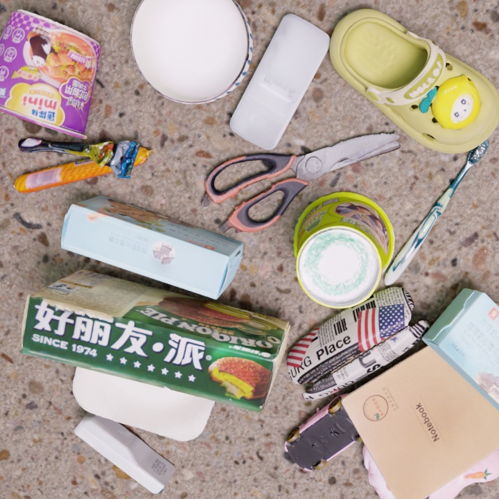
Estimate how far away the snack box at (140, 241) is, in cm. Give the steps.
Opposite edges: (64, 216), (236, 273)
True span across the line of sight ≈ 19.4 cm
Span in the image = √((236 - 64)² + (273 - 216)²) = 181 px
Focal length ≈ 640 px
Depth = focal length × true span / span in the image = 640 × 19.4 / 181 = 68.6 cm
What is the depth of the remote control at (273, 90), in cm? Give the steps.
Opposite edges: (311, 23), (249, 142)
True span across the line of sight ≈ 14.0 cm
Span in the image = √((311 - 249)² + (142 - 23)²) = 134 px
Depth = focal length × true span / span in the image = 640 × 14.0 / 134 = 66.9 cm
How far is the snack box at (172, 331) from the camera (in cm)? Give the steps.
Opposite edges: (27, 304), (277, 367)
True span across the line of sight ≈ 26.0 cm
Span in the image = √((277 - 27)² + (367 - 304)²) = 258 px
Depth = focal length × true span / span in the image = 640 × 26.0 / 258 = 64.5 cm
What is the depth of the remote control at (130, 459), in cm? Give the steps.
Opposite edges: (82, 418), (167, 484)
True span across the line of sight ≈ 12.6 cm
Span in the image = √((167 - 82)² + (484 - 418)²) = 108 px
Depth = focal length × true span / span in the image = 640 × 12.6 / 108 = 74.7 cm
